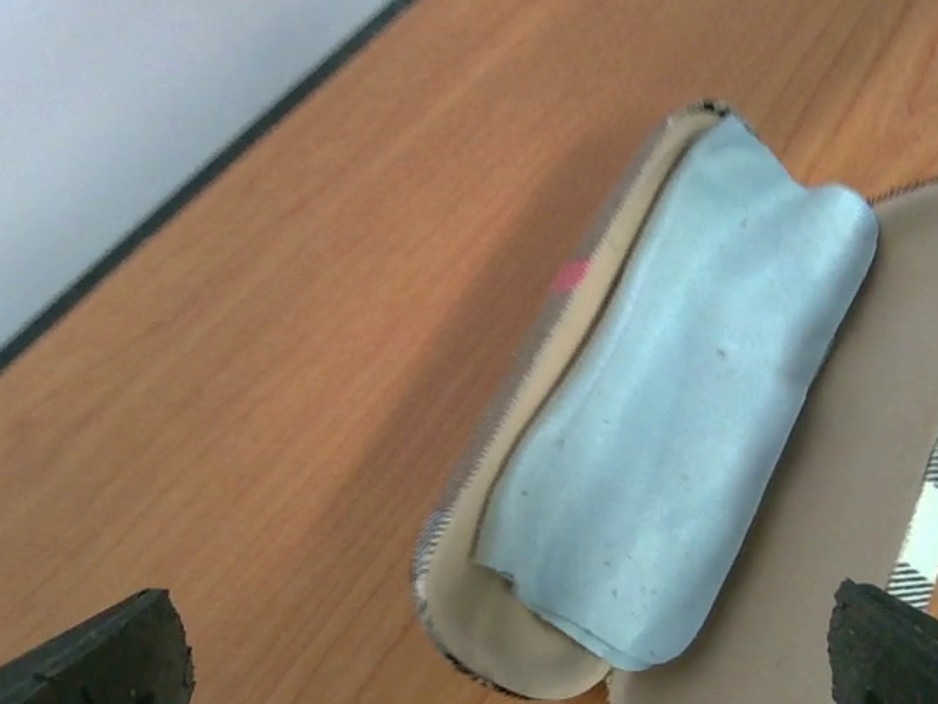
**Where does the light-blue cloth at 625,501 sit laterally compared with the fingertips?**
Right by 0.030 metres.

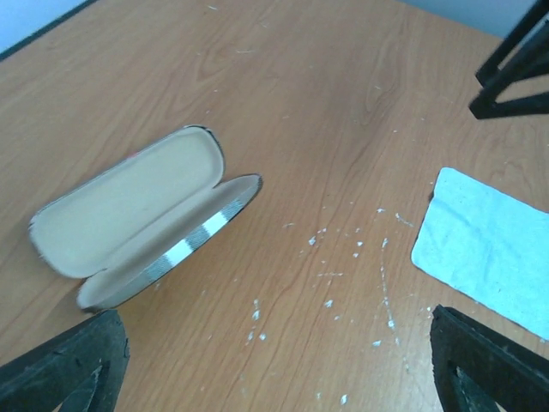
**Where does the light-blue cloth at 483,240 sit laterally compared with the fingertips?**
Right by 0.202 metres.

